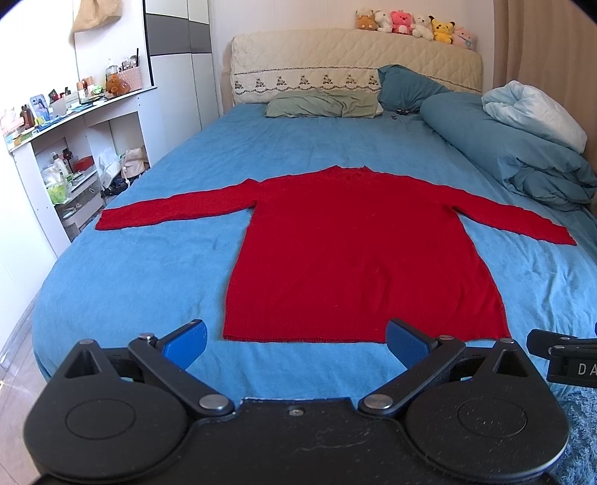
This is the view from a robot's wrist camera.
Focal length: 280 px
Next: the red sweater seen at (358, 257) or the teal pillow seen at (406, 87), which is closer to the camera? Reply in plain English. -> The red sweater is closer to the camera.
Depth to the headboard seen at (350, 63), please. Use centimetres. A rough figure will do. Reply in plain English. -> 151 centimeters.
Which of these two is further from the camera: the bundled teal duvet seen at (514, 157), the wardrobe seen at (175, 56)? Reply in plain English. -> I'd go with the wardrobe.
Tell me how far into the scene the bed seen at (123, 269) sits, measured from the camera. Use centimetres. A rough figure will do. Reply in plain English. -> Around 37 centimeters.
